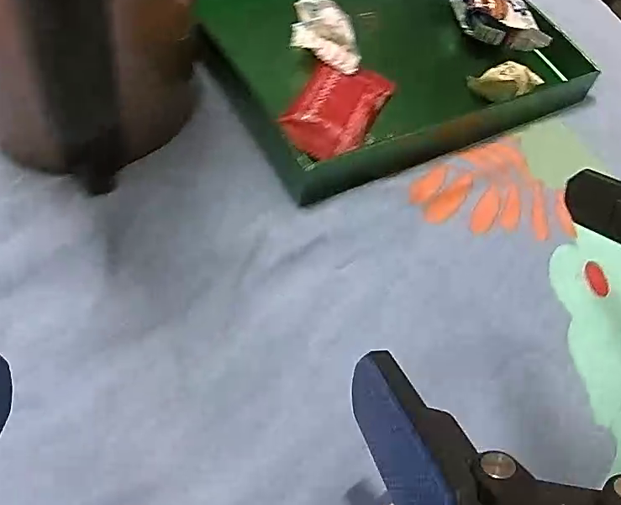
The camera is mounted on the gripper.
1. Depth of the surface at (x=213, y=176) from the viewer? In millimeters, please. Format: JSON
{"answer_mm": 276}
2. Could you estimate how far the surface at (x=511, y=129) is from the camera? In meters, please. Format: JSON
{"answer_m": 0.338}
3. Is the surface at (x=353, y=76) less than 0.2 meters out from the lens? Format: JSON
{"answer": false}
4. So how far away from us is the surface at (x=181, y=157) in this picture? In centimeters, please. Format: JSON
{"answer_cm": 28.0}
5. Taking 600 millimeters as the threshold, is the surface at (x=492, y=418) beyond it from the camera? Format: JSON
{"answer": false}
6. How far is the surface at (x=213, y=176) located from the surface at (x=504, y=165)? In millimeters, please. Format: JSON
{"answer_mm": 187}
